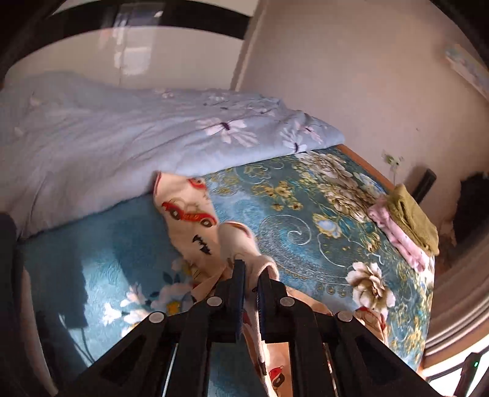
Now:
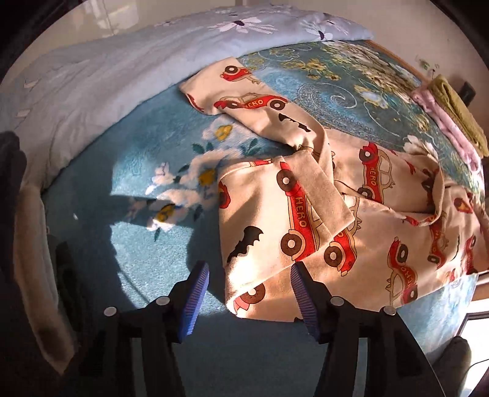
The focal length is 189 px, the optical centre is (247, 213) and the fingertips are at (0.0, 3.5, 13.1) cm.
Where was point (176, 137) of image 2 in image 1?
[149, 259]
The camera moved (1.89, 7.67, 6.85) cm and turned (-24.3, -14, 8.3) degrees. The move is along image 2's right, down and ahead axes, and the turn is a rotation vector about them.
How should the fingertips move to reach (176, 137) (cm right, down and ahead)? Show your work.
In image 1: (149, 259)
Lens distortion: too large to triangulate
Depth ≈ 24.5 cm
Right of the camera ≈ -10.4 cm
Down from the camera ≈ -11.1 cm
From the fingertips = (right, down, depth) − fingertips = (-10.4, -11.1, 24.5) − (0.0, 3.5, 13.1) = (-10.4, -14.6, 11.4) cm
Between the fingers? no
